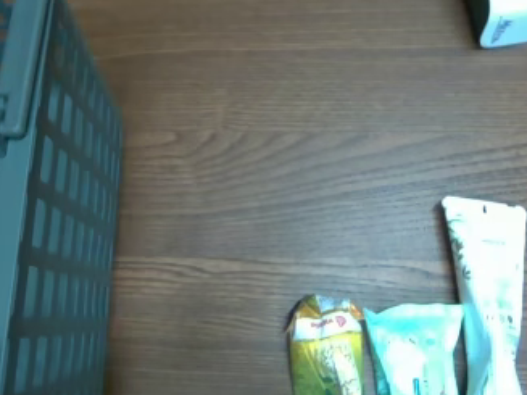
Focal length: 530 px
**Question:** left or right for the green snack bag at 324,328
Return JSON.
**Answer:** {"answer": "right"}

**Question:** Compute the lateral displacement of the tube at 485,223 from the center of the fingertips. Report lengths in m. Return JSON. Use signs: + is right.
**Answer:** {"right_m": 0.204}

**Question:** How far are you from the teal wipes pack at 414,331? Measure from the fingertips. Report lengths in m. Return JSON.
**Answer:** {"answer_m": 0.374}

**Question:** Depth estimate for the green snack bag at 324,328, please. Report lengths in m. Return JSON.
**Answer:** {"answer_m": 0.420}

